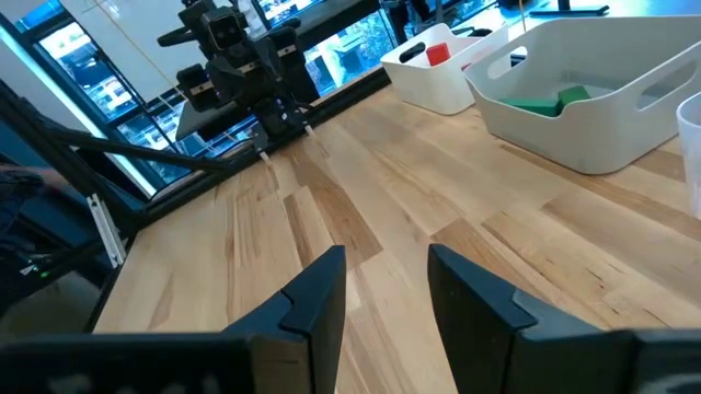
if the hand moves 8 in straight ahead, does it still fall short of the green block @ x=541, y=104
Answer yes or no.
yes
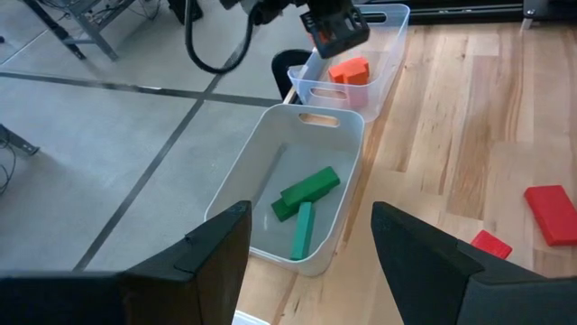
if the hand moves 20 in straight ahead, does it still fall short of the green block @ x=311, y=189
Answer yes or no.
no
